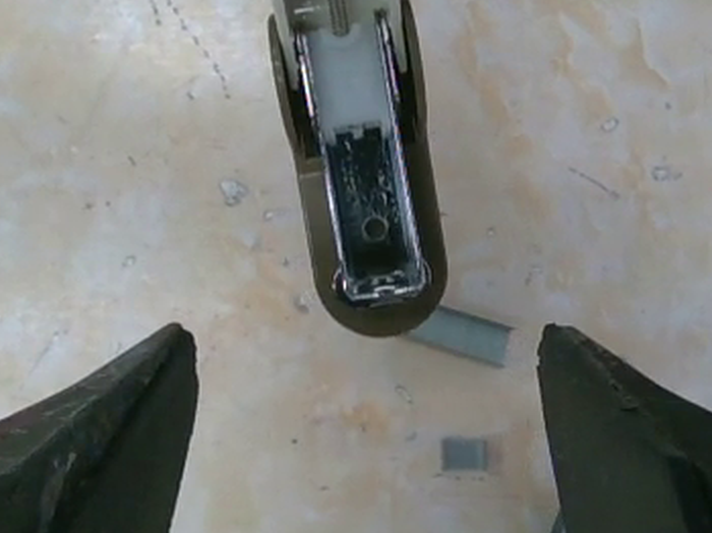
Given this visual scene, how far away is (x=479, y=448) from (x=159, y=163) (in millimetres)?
137

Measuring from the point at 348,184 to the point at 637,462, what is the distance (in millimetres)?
77

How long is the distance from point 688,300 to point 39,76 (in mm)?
227

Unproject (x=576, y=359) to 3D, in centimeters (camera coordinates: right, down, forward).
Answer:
(3.5, 1.5, 12.6)

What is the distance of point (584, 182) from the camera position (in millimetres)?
265

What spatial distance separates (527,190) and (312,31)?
0.136 metres

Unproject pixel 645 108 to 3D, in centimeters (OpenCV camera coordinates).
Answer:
(10.1, -5.5, 27.1)

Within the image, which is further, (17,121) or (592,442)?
(17,121)

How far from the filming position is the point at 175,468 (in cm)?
13.5

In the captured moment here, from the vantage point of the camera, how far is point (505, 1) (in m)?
0.276

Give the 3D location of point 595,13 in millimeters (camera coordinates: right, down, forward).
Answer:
(85, -90, 277)

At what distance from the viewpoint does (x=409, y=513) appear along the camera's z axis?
244mm

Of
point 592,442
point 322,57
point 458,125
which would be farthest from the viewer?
point 458,125

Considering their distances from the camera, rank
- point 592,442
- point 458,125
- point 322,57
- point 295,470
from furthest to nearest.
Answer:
point 458,125
point 295,470
point 322,57
point 592,442

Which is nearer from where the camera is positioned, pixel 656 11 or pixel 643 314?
pixel 643 314

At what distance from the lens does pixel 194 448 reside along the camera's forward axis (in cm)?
24.6

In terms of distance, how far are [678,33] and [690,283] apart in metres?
0.091

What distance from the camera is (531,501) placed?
0.807 feet

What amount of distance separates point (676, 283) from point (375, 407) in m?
0.108

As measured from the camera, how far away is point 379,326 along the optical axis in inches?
6.21

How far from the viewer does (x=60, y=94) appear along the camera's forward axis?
0.868 feet

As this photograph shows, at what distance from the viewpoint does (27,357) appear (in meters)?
0.249

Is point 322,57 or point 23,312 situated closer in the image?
point 322,57
